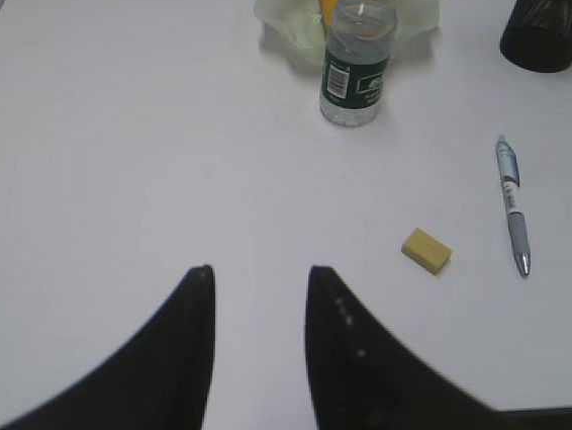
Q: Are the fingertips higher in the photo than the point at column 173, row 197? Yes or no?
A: no
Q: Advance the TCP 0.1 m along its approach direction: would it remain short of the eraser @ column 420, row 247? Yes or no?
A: yes
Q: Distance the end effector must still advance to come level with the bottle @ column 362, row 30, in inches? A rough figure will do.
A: 13 in
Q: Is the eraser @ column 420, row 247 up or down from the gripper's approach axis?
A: down
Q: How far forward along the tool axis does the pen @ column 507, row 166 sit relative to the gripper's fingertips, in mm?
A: 317 mm
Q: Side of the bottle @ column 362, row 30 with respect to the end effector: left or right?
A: right
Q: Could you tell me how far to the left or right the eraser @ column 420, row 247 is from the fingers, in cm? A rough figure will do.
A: 13 cm right
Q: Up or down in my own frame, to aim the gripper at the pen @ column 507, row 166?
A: down
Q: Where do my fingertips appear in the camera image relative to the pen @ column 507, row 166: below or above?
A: below
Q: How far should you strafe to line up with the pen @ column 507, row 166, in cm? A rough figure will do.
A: 22 cm right
